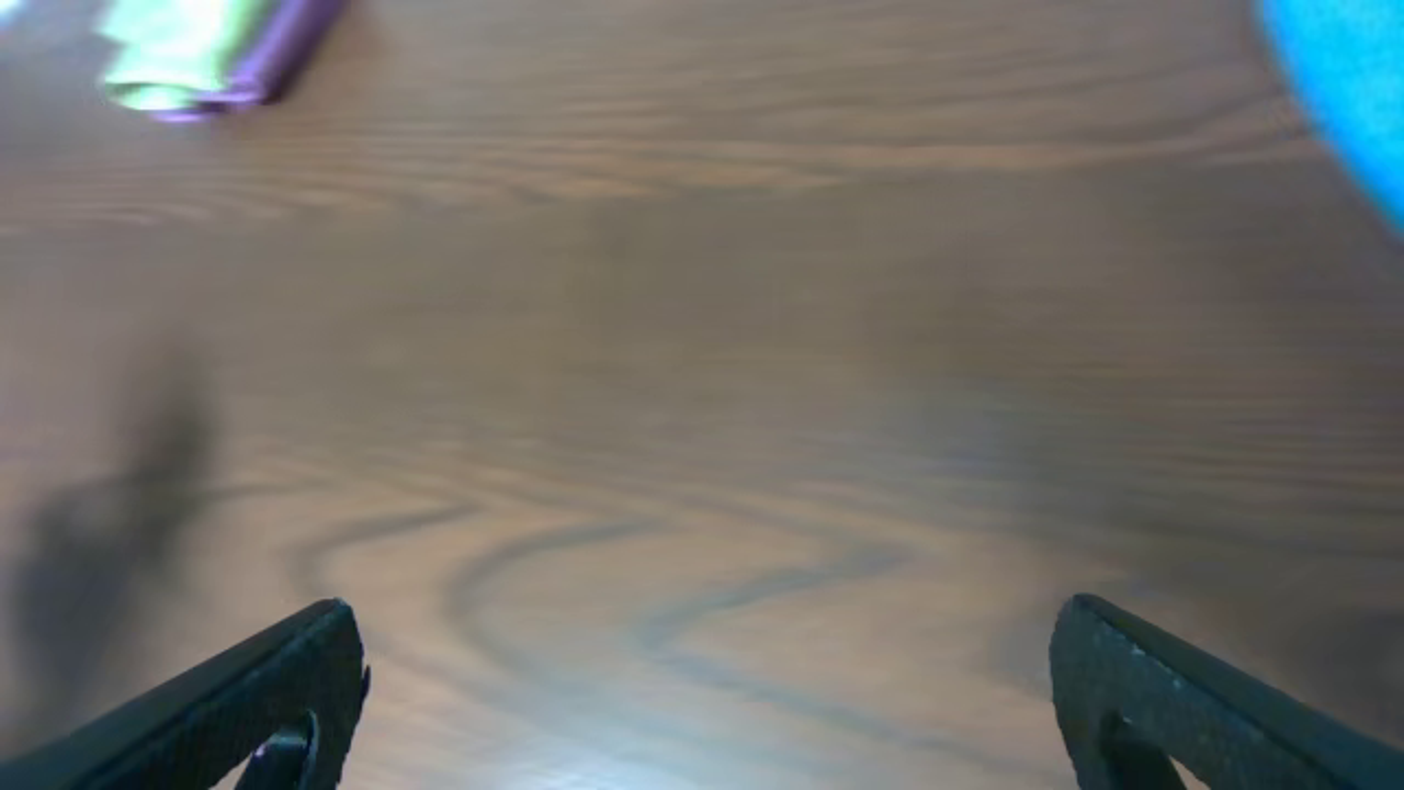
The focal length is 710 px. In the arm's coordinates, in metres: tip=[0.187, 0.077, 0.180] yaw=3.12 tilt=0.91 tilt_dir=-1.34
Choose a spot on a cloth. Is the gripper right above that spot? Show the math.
Cloth: pixel (1339, 36)
Going straight down, the gripper lands at: (858, 700)
Offset right in the picture ≈ 0.223 m
Offset up in the picture ≈ 0.254 m
Picture right, in the arm's axes = (cos(yaw), sin(yaw)) = (cos(3.12), sin(3.12)) = (-1.000, 0.022)
Picture up, in the arm's axes = (-sin(yaw), cos(yaw)) = (-0.022, -1.000)
Move = offset right * picture right + offset up * picture up = 0.223 * (-1.000, 0.022) + 0.254 * (-0.022, -1.000) = (-0.229, -0.249) m
Goal = tip + move = (0.187, 0.077) + (-0.229, -0.249) = (-0.042, -0.172) m
Length of the move = sqrt((-0.229)^2 + (-0.249)^2) = 0.338 m
Lined up (within 0.02 m)? 0.338 >= 0.02, so no
